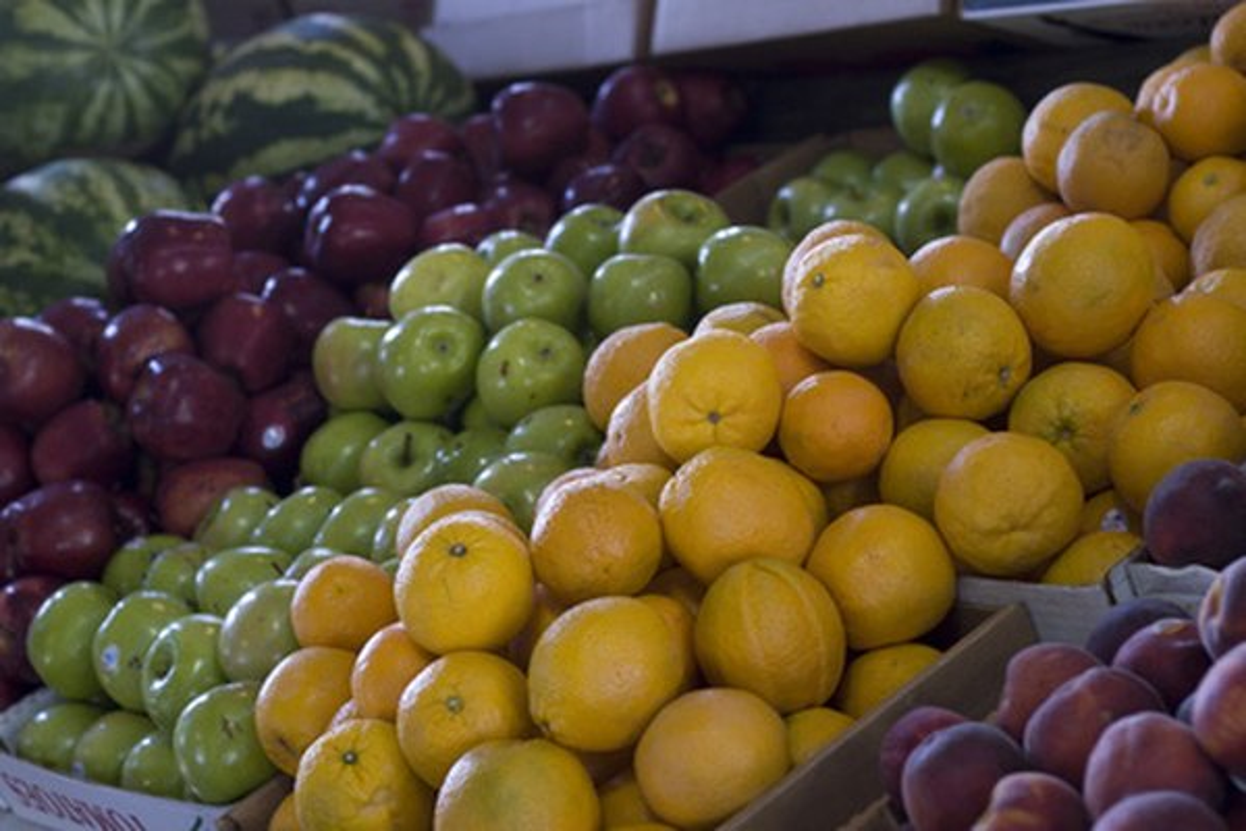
> Give the depth of the watermelon at pixel column 310, row 96 relative to the camera.
2.13 meters.
> Any idea how far the orange at pixel column 736, row 512 is from the spot at pixel column 881, row 620?
0.09 meters.
> Please determine how far apart the watermelon at pixel column 310, row 96 and the green apple at pixel column 69, row 638 are.
0.77 meters.
> I need to know: is the green apple at pixel column 69, row 638 nearer the camera than the orange at pixel column 736, row 512 is? Reply YES or NO.
NO.
> What's the depth of the red apple at pixel column 183, row 408 in this frame?
1.63 meters.
> Work out how much farther the spot at pixel column 59, row 50 lies from the camera than the spot at pixel column 881, row 601 does.
0.95 meters.
> Distance of the spot at pixel column 881, row 620 from the lens?
1.20 meters.
